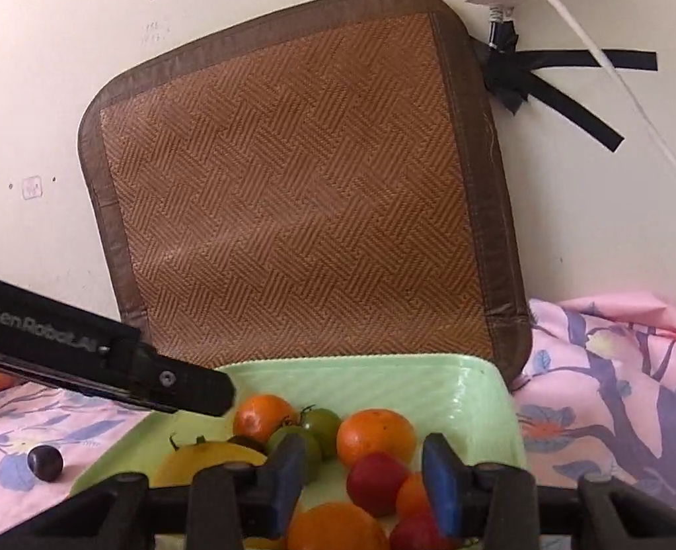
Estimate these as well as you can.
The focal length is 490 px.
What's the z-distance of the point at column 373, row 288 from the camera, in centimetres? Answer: 41.5 cm or so.
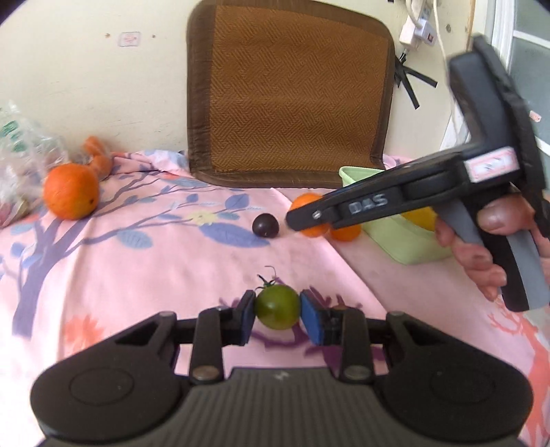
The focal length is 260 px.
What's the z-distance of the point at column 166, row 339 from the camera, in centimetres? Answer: 7.8 cm or so.
